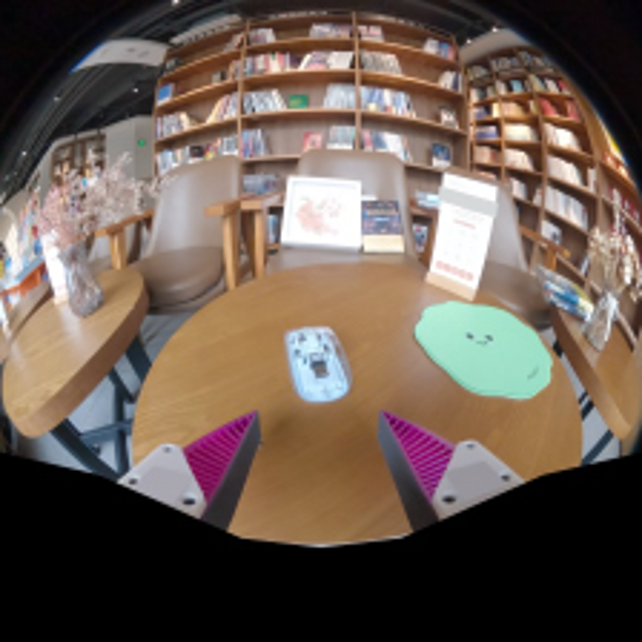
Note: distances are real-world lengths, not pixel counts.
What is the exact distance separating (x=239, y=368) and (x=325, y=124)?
211.7 cm

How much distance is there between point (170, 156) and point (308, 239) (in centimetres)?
177.3

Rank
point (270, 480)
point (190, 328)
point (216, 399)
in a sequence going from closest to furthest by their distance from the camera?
point (270, 480)
point (216, 399)
point (190, 328)

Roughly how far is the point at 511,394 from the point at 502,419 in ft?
0.15

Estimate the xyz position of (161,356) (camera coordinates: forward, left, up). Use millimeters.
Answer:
(274, 206, -47)

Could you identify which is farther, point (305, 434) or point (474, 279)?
point (474, 279)

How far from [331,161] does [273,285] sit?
0.77 metres

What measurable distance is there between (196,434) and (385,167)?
1091 millimetres

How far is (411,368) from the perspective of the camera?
27.5 cm

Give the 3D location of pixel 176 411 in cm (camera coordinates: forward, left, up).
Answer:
(21.2, 14.8, -9.3)

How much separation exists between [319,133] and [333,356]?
209.3 centimetres

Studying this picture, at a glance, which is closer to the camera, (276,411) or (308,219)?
(276,411)

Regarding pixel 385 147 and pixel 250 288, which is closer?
pixel 250 288

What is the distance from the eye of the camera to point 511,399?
22.2 cm

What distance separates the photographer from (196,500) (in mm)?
62

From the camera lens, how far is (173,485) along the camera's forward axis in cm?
6.6

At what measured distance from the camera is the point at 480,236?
36.1 cm

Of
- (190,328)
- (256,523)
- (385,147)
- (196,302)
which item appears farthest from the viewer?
(385,147)

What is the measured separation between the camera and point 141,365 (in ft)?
1.65

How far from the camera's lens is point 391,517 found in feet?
0.46

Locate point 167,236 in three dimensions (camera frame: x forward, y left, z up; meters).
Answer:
(0.963, 0.717, 0.390)

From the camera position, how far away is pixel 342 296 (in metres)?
0.41

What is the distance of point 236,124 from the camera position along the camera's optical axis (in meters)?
1.49
